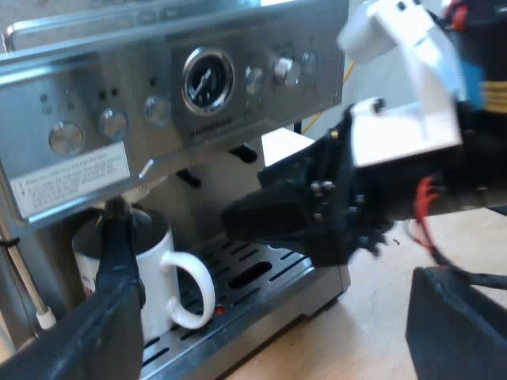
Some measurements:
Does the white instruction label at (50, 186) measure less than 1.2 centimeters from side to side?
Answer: no
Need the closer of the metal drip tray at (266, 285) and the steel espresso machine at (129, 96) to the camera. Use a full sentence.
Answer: Of the two, the metal drip tray at (266, 285) and the steel espresso machine at (129, 96), the one nearest the camera is the steel espresso machine.
